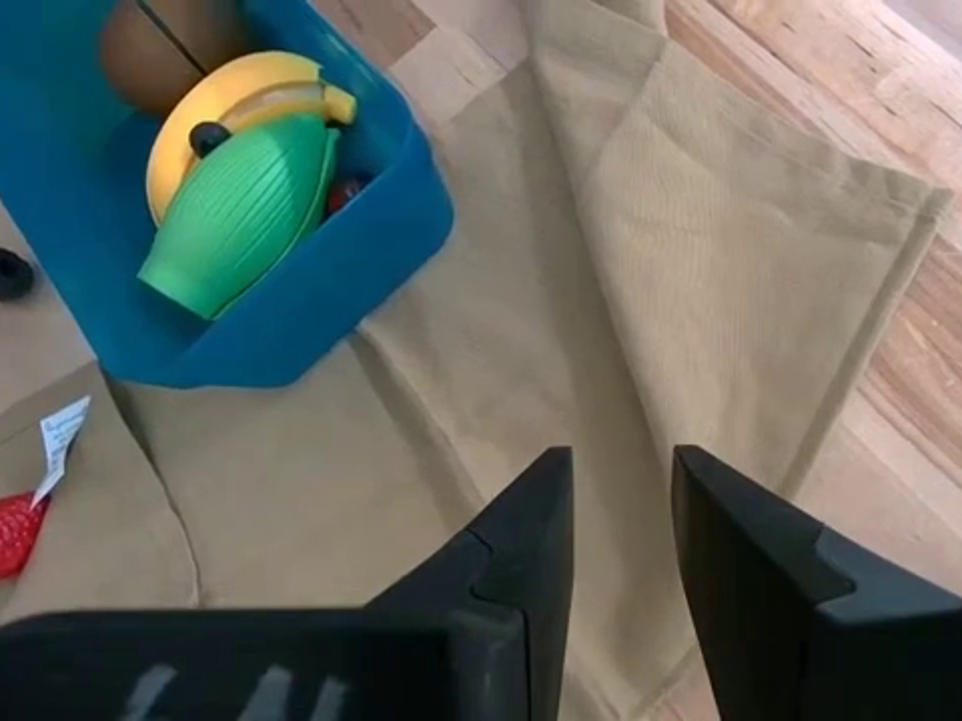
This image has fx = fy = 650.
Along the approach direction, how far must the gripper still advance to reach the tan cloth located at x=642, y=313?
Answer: 5.2 inches along the approach axis.
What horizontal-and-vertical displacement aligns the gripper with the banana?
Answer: 5.2 inches left and 2.7 inches up should do it.
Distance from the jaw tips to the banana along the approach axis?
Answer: About 7.4 inches, forward only.
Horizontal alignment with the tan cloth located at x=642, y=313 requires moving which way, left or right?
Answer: That's right.
